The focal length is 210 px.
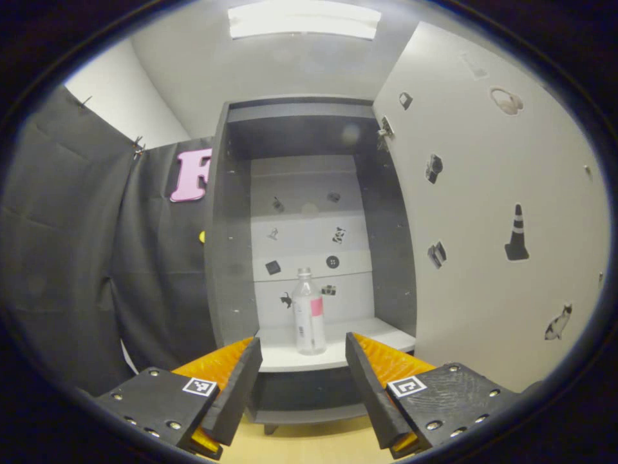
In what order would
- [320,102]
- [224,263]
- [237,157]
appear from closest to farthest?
[224,263] < [320,102] < [237,157]

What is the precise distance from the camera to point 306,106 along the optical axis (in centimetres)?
46.0

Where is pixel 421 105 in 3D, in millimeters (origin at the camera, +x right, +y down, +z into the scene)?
(205, -258, 261)

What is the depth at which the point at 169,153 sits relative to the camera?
0.983 metres

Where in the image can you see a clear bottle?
(308, 312)

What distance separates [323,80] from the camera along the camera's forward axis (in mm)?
1612

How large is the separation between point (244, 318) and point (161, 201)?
855mm

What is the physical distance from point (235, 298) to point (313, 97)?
1.994ft

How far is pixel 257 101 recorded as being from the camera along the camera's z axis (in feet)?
1.433

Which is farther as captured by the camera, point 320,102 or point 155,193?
point 155,193

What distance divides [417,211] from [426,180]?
73 millimetres

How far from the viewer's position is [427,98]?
0.774 ft

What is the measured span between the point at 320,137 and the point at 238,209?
0.362 m

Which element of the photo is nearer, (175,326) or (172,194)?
(175,326)

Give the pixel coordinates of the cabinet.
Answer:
(304,251)

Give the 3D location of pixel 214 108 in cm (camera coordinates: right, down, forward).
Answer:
(-114.1, -172.8, 190.0)

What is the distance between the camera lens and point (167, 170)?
93.9 cm

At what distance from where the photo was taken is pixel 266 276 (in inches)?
25.17

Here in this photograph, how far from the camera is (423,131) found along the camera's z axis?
0.934 feet
